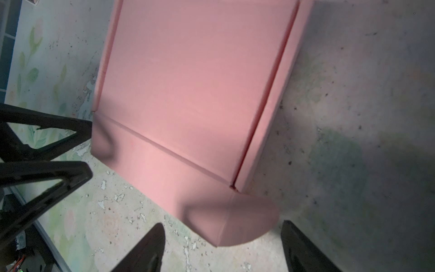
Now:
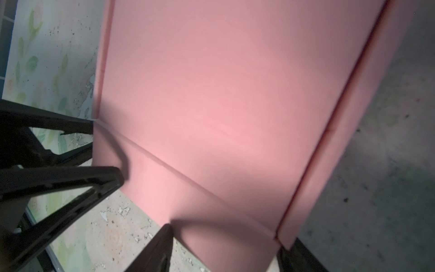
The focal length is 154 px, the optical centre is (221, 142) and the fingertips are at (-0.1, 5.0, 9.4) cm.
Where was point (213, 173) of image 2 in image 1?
[188, 143]
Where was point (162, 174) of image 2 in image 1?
[149, 150]
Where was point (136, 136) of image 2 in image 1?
[128, 122]
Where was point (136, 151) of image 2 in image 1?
[128, 133]
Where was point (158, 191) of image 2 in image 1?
[144, 164]
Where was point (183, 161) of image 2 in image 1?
[166, 137]
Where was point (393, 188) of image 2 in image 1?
[321, 149]
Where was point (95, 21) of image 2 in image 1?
[91, 35]
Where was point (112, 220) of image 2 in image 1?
[108, 208]
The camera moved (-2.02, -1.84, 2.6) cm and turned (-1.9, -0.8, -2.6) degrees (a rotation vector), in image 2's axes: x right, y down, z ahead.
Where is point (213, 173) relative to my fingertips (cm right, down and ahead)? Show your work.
Match in image 1: (188, 143)
Lens distortion: small
With the camera's turn undone = (188, 143) rotated by (1.9, 0.8, 2.6) degrees = (190, 136)
Disparity in y = 136 - 173 = -37 px
Pixels from centre = 136 - 142 = -6 px
Depth = (focal length * move down - pixels from centre * move ahead) / disparity = (154 * (-1.84) - (-6) * 2.6) / (-37) = (-283.36 - (-15.6)) / (-37) = -267.76 / (-37) = 7.2 cm
Right of the camera = (x - centre x) * depth / focal length = (213 - 221) * 7.2 / 154 = -0.4 cm
Down from the camera = (y - centre y) * depth / focal length = (173 - 142) * 7.2 / 154 = 1.4 cm
Offset = (right, down, depth) - fingertips = (-0.4, 1.4, 7.2) - (-0.1, 5.0, 9.4) = (-0.3, -3.6, -2.2) cm
Between the fingers? no
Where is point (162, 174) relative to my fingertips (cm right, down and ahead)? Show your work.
Match in image 1: (149, 150)
Lens distortion: small
With the camera's turn undone = (149, 150) rotated by (1.9, 0.8, 2.6) degrees = (151, 142)
Disparity in y = 142 - 174 = -32 px
Pixels from centre = 142 - 142 = 0 px
Depth = (focal length * move down - pixels from centre * move ahead) / disparity = (154 * (-1.84) - 0 * 2.6) / (-32) = (-283.36 - 0) / (-32) = -283.36 / (-32) = 8.9 cm
Right of the camera = (x - centre x) * depth / focal length = (162 - 221) * 8.9 / 154 = -3.4 cm
Down from the camera = (y - centre y) * depth / focal length = (174 - 142) * 8.9 / 154 = 1.8 cm
Offset = (right, down, depth) - fingertips = (-3.4, 1.8, 8.9) - (-0.1, 5.0, 9.4) = (-3.3, -3.2, -0.5) cm
Between the fingers? no
